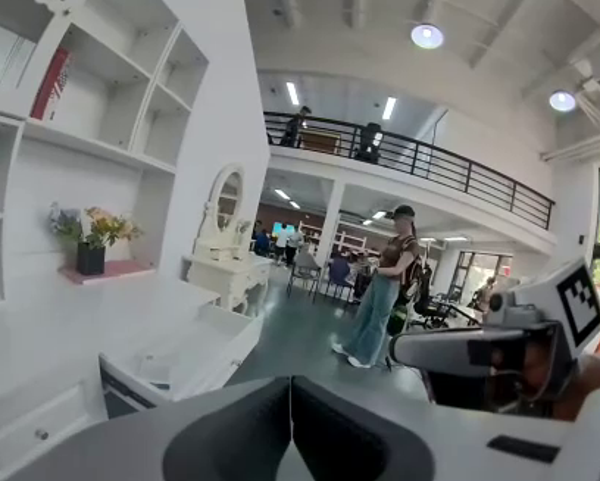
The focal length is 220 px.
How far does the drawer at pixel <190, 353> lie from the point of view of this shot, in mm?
635mm
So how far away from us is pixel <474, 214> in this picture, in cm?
405cm
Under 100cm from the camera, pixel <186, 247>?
No
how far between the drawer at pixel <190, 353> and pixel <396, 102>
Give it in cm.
620cm
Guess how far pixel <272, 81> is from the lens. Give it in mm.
4819mm
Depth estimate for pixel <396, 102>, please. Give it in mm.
4803mm
